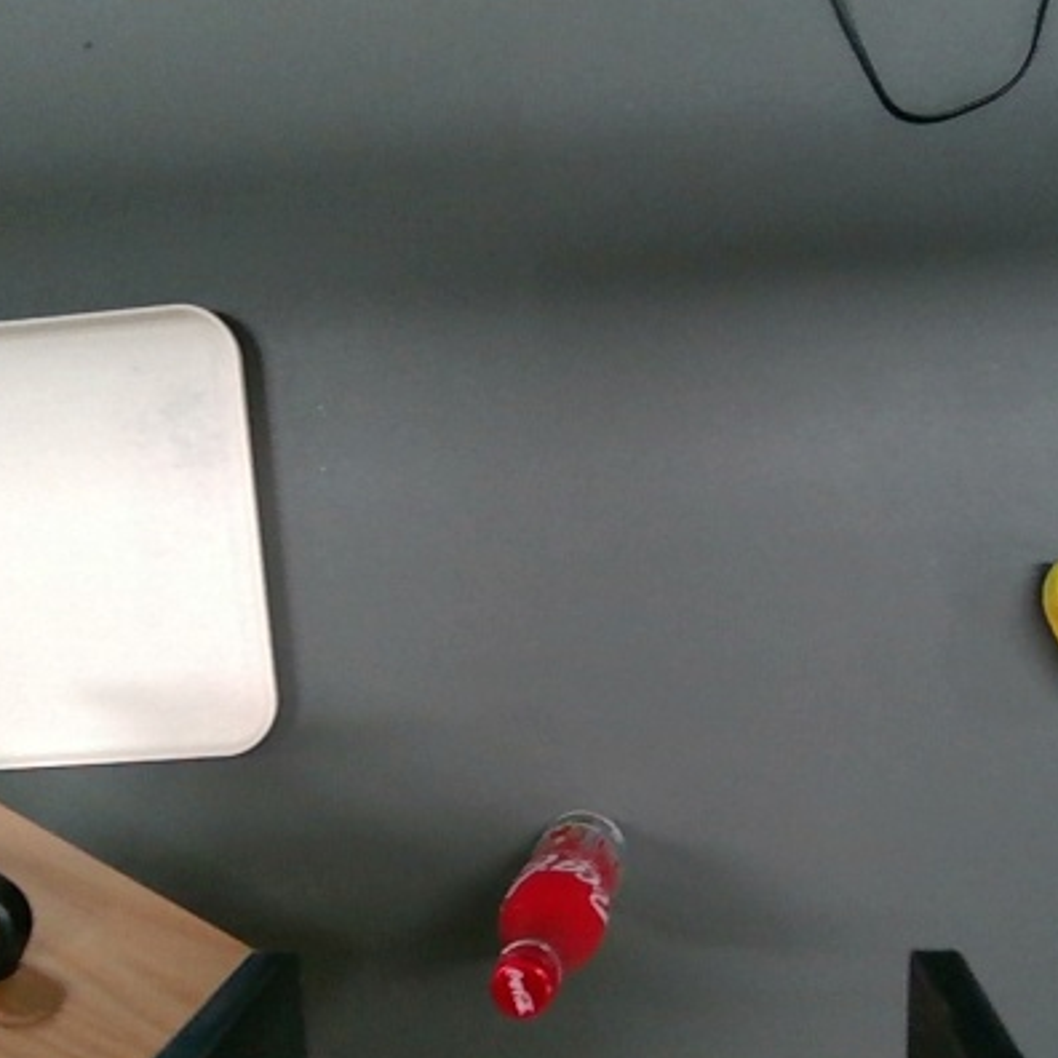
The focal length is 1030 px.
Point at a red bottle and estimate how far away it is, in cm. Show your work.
Position in the image: (554, 912)
Edges: (508, 892), (601, 938)
Apparent span = sqrt((601 - 508)^2 + (938 - 892)^2) = 104 px
Actual span: about 5.1 cm
Distance = focal length * actual span / apparent span = 1030 * 5.1 / 104 = 50.5 cm
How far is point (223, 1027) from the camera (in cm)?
11.8
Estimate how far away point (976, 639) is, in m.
0.60
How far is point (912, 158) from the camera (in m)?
0.58
